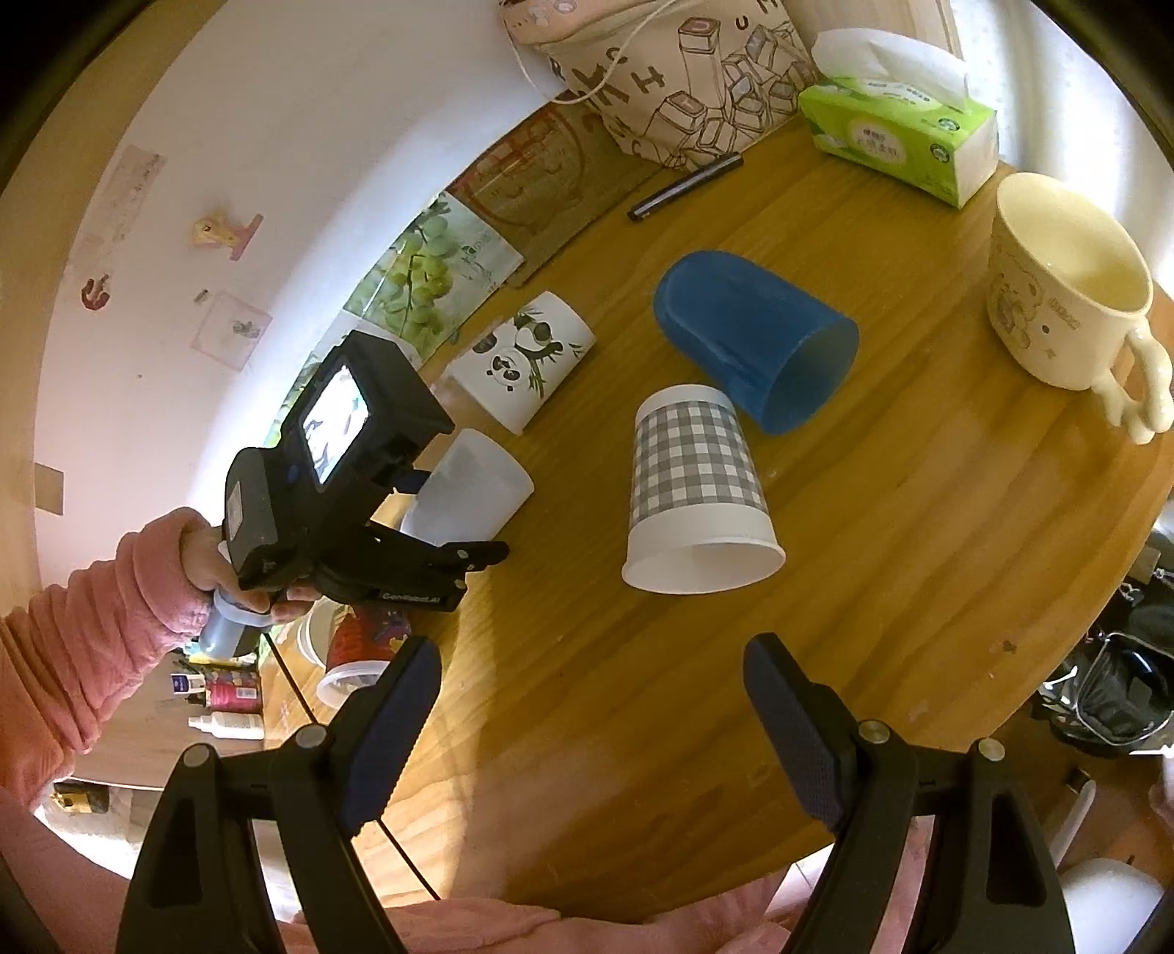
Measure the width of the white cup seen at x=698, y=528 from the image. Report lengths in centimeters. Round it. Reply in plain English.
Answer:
From the image, the width of the white cup seen at x=698, y=528 is estimated at 6 centimeters.
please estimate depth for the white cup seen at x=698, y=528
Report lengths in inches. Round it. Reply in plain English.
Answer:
The camera is separated from the white cup seen at x=698, y=528 by 7 inches.
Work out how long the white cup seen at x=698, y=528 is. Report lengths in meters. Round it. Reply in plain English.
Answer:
The longest measurement of the white cup seen at x=698, y=528 is around 0.10 meters.
